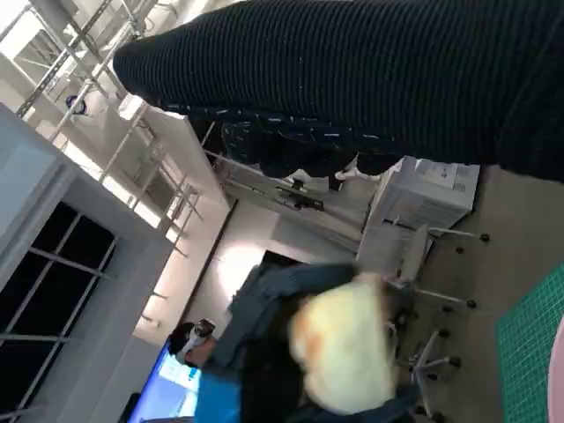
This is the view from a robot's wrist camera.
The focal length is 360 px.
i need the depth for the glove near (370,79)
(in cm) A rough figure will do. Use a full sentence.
The camera sees the glove near (370,79) at a depth of 10 centimetres.
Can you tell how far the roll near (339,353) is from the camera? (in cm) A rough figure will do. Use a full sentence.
Seen from the camera, the roll near (339,353) lies at a depth of 13 centimetres.
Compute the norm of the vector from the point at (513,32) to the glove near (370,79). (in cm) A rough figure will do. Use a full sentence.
The straight-line distance between the point at (513,32) and the glove near (370,79) is 3 centimetres.
